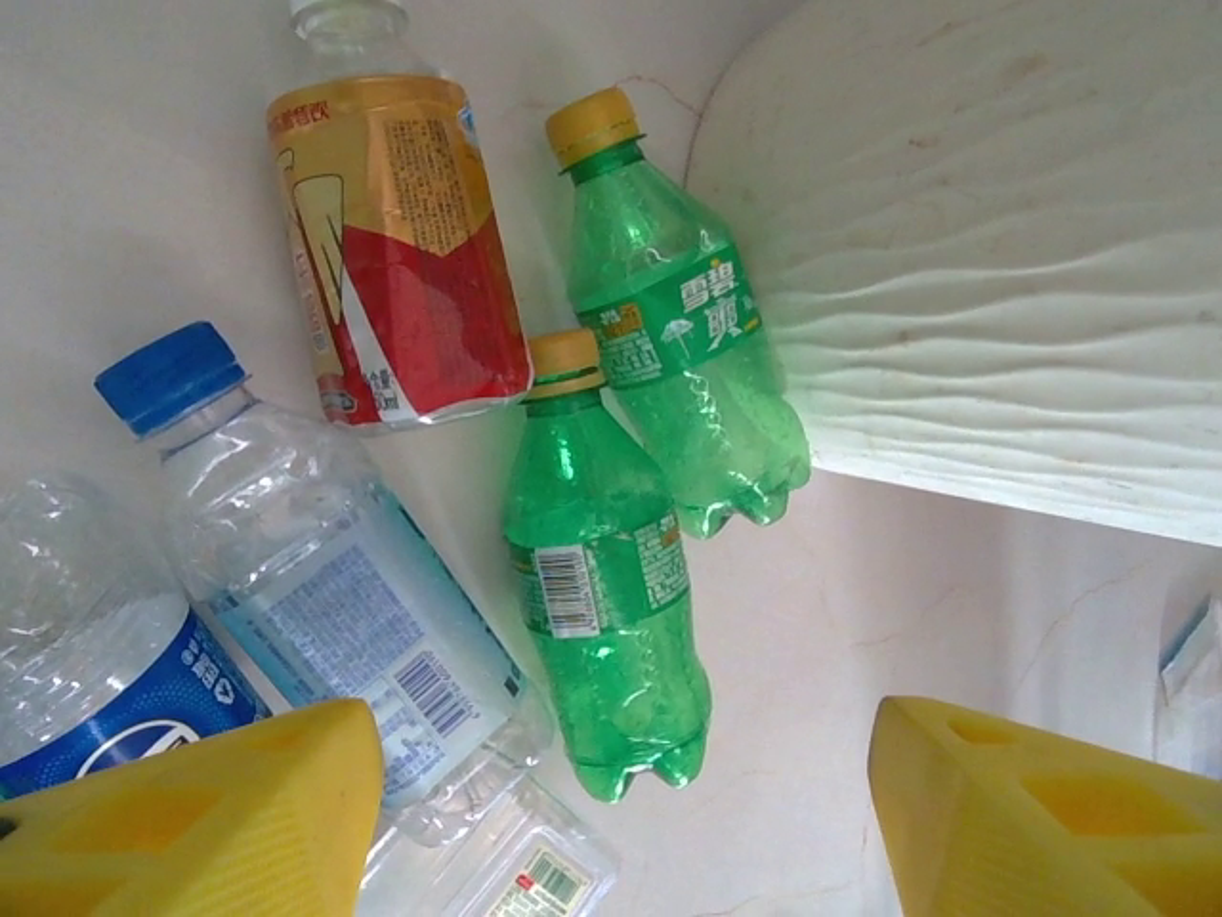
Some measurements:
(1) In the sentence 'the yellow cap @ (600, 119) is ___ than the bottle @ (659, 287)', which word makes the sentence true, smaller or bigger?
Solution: smaller
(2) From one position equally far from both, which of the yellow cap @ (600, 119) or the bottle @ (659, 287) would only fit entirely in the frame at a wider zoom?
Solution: the bottle
